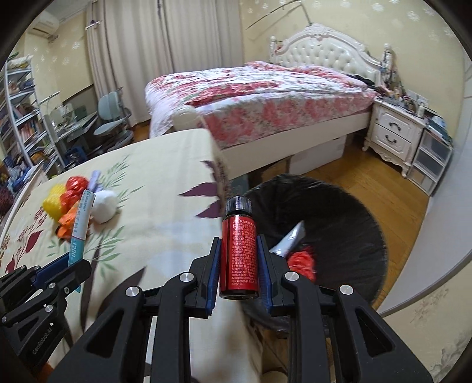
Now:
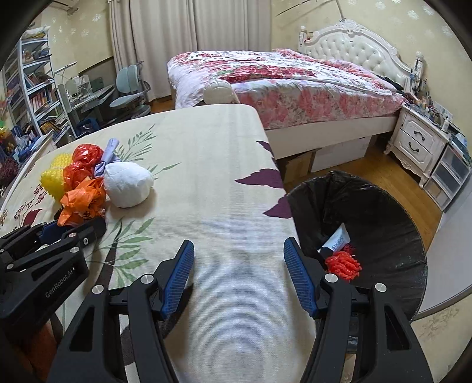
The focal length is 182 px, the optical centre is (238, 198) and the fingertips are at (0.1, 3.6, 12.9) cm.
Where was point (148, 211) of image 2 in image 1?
[118, 223]
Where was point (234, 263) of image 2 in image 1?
[172, 251]
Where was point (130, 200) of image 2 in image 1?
[105, 217]
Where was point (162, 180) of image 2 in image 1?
[130, 200]
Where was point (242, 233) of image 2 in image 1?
[179, 231]
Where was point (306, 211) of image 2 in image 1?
[257, 213]
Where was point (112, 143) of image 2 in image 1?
[95, 174]
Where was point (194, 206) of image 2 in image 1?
[150, 216]
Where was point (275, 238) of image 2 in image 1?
[203, 233]
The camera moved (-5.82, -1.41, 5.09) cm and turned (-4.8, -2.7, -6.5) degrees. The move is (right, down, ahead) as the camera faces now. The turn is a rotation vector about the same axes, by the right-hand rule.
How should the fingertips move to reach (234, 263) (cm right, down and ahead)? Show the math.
Same point in image 1: (172, 251)
Lens distortion: too large to triangulate
Depth ≈ 11.9 cm
Right of the camera ≈ -0.2 cm
Down from the camera ≈ 4.5 cm
From the fingertips = (right, down, depth) - fingertips = (-0.2, 4.5, 11.9) - (0.1, 3.6, 12.9) = (-0.3, 0.9, -1.0) cm
Is that point where the fingertips would close? yes
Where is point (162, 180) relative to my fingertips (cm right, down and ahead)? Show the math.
Same point in image 1: (130, 200)
Lens distortion: too large to triangulate
Depth ≈ 17.3 cm
Right of the camera ≈ -7.7 cm
Down from the camera ≈ -1.8 cm
From the fingertips = (right, down, depth) - fingertips = (-7.7, -1.8, 17.3) - (0.1, 3.6, 12.9) = (-7.8, -5.4, 4.4) cm
Is that point where the fingertips would close? no
